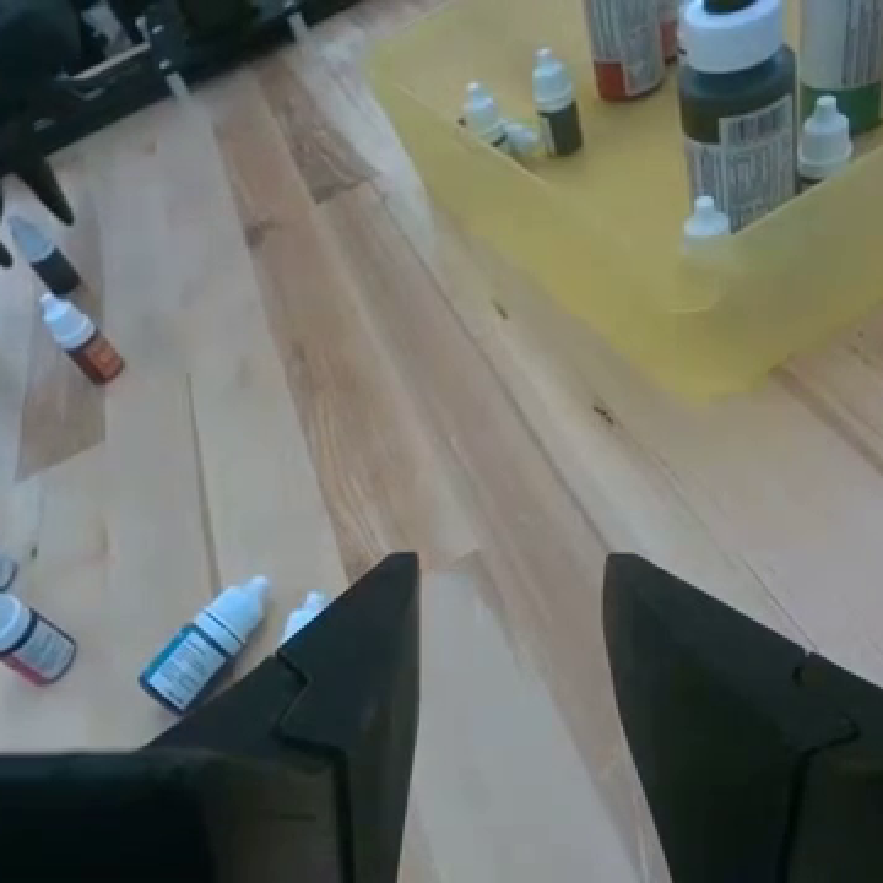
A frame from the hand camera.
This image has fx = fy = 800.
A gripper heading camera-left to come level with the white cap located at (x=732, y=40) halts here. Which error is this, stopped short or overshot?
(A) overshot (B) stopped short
(A)
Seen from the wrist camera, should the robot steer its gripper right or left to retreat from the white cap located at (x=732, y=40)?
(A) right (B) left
(B)
